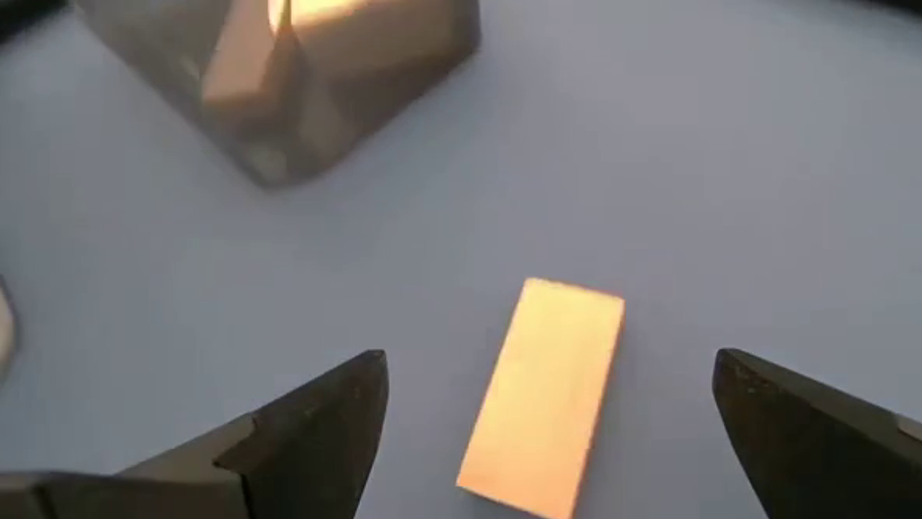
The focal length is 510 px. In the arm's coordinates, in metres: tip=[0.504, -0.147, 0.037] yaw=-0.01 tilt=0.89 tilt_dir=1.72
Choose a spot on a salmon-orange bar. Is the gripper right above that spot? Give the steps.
Salmon-orange bar: pixel (544, 399)
Going straight down, the gripper lands at: (557, 401)
Offset right in the picture ≈ -0.004 m
Offset up in the picture ≈ 0.001 m
Picture right, in the arm's axes = (cos(yaw), sin(yaw)) = (cos(-0.01), sin(-0.01)) = (1.000, -0.010)
Picture up, in the arm's axes = (-sin(yaw), cos(yaw)) = (0.010, 1.000)
Move = offset right * picture right + offset up * picture up = -0.004 * (1.000, -0.010) + 0.001 * (0.010, 1.000) = (-0.004, 0.001) m
Target = tip + move = (0.504, -0.147) + (-0.004, 0.001) = (0.500, -0.146) m
Length of the move = sqrt((-0.004)^2 + 0.001^2) = 0.004 m
Lined up (within 0.02 m)? 0.004 < 0.02, so yes
